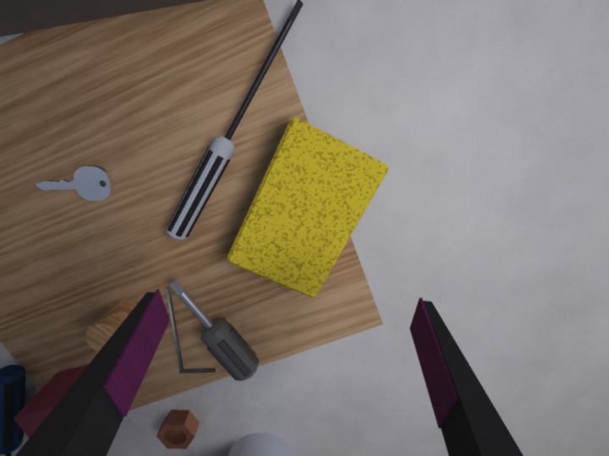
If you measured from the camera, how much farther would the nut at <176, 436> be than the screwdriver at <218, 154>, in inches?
3 in
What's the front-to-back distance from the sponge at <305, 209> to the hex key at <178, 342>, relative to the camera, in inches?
2 in
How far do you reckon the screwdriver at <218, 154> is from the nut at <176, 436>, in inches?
9 in
